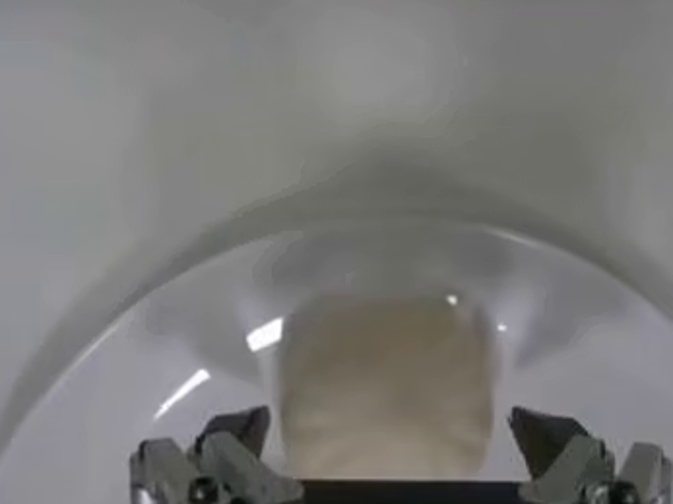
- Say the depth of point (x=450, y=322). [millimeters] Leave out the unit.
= 241
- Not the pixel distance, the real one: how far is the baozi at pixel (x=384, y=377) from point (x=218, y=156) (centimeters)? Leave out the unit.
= 11.2
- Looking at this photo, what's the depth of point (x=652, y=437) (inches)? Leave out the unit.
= 9.5
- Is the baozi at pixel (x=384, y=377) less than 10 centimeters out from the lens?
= no
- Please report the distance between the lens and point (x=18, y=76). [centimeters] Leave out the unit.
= 26.5
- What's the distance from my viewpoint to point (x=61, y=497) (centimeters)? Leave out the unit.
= 22.6
